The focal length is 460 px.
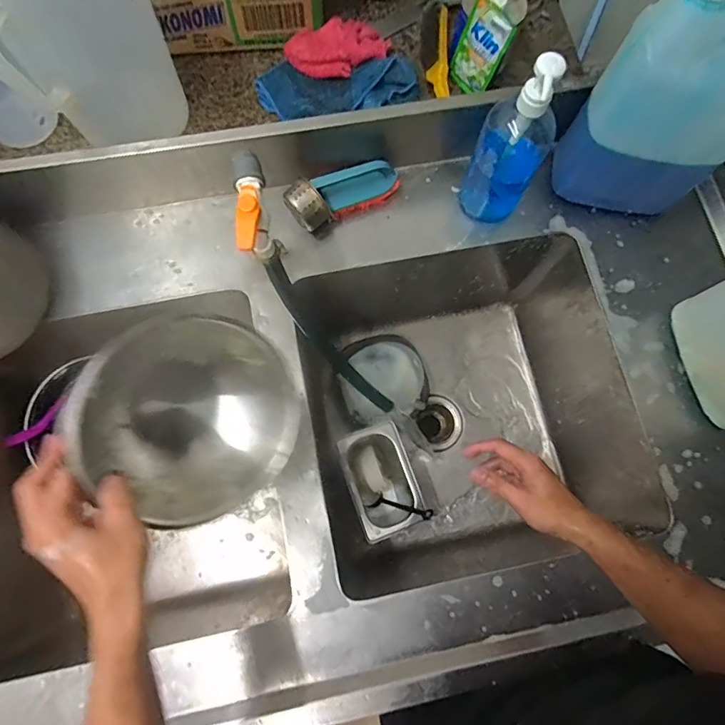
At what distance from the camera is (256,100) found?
747 millimetres

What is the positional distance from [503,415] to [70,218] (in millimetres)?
848

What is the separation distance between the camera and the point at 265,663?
581 millimetres

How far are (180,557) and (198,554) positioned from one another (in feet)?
0.10

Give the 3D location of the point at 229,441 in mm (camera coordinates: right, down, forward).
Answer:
(-133, 79, 463)

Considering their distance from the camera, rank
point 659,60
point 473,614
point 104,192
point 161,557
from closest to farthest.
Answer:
point 659,60
point 473,614
point 104,192
point 161,557

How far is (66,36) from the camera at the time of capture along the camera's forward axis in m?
0.54

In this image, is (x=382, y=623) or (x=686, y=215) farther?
(x=686, y=215)

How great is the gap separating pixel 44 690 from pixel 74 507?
38.4cm

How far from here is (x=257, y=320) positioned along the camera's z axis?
0.68 m

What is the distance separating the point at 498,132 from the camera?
59.8 cm

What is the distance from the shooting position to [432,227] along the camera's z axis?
2.428 ft

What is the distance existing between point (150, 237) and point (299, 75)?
0.35 meters

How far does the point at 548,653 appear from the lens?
57.7cm

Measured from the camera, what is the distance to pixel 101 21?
0.56 metres

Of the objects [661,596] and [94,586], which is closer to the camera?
[94,586]

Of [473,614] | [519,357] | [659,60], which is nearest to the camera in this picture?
[659,60]

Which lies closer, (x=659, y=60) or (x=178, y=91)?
(x=659, y=60)

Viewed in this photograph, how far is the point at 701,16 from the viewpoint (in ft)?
1.55

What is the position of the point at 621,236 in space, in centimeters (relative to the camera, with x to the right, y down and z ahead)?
(41.1, -20.0, 73.4)

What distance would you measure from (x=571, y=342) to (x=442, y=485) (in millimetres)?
366

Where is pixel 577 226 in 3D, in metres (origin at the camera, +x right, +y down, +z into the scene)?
(0.340, -0.215, 0.732)

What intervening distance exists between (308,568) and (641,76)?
0.71 meters
